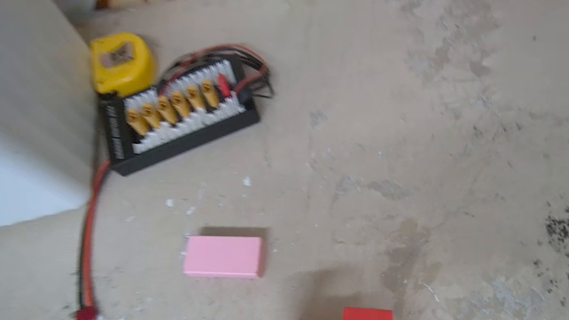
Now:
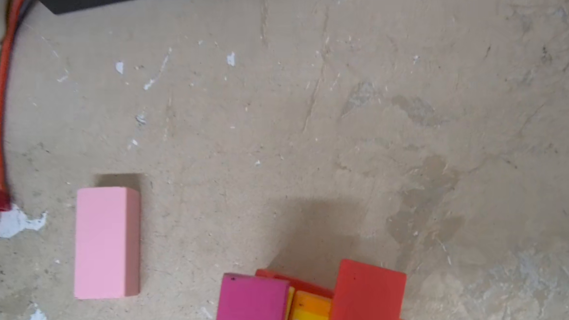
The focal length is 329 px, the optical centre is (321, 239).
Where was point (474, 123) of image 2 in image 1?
[433, 190]
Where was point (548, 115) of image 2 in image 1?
[490, 173]
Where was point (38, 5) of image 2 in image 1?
[112, 172]
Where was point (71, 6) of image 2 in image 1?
[134, 169]
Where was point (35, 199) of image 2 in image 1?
[114, 308]
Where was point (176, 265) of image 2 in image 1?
out of view
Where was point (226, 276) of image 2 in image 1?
out of view
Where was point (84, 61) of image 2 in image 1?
[144, 203]
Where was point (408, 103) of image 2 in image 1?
[380, 186]
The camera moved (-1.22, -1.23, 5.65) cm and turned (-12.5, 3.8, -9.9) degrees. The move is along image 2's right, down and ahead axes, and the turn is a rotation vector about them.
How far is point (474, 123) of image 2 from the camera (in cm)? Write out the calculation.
In image 1: (433, 190)
Lens distortion: small, but non-square pixels can throw off triangulation
Estimated depth ≈ 21.1 cm
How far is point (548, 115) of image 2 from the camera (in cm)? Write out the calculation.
In image 1: (490, 173)
Lens distortion: small, but non-square pixels can throw off triangulation
Estimated depth ≈ 21.2 cm
